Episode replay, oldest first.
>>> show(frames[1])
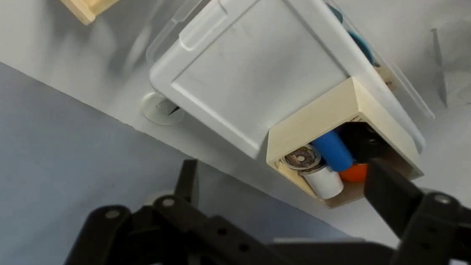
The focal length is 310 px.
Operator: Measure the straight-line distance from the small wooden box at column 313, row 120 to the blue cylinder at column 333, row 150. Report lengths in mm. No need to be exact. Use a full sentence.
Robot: The 3D distance between the small wooden box at column 313, row 120 and the blue cylinder at column 333, row 150 comes to 41 mm.
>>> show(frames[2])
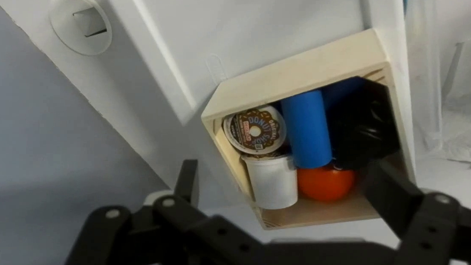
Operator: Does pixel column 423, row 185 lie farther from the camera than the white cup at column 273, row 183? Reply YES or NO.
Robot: YES
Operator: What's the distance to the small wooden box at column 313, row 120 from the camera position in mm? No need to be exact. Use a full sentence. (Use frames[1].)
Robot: The z-distance from the camera to the small wooden box at column 313, row 120 is 362 mm.
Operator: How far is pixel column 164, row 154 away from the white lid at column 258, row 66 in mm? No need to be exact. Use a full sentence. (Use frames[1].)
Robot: Pixel column 164, row 154 and the white lid at column 258, row 66 are 307 mm apart.
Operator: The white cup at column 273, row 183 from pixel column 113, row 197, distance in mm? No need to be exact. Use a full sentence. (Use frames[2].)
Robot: As the crow flies, the white cup at column 273, row 183 to pixel column 113, row 197 is 272 mm.
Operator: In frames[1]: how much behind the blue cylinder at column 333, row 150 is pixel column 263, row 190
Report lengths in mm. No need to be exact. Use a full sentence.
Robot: Depth-wise, pixel column 263, row 190 exceeds the blue cylinder at column 333, row 150 by 343 mm.
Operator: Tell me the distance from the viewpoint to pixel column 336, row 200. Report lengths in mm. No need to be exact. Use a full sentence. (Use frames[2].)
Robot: Along the camera's viewing axis, pixel column 336, row 200 is 270 mm out.
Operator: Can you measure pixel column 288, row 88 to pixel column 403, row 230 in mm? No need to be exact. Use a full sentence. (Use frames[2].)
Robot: Measured point to point, pixel column 288, row 88 and pixel column 403, row 230 are 109 mm apart.
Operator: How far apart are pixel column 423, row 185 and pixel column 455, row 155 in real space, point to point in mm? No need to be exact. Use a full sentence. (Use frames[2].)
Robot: Taking depth into account, pixel column 423, row 185 and pixel column 455, row 155 are 65 mm apart.
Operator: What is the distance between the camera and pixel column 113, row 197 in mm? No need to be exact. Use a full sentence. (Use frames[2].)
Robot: Pixel column 113, row 197 appears at a camera distance of 430 mm.
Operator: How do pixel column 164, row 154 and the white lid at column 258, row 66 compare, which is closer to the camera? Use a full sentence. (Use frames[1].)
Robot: Weighing pixel column 164, row 154 against the white lid at column 258, row 66 for camera distance, the nearer is the white lid at column 258, row 66.
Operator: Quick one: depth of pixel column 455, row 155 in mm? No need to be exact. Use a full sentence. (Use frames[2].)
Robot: As far as I can tell, pixel column 455, row 155 is 423 mm from the camera.
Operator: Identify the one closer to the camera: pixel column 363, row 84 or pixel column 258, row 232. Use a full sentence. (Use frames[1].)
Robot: Of pixel column 363, row 84 and pixel column 258, row 232, the one in front from the camera's view is pixel column 363, row 84.
